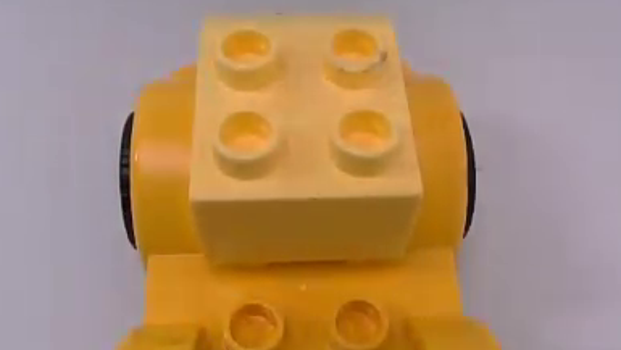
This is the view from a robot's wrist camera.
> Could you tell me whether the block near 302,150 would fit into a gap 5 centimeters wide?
Yes
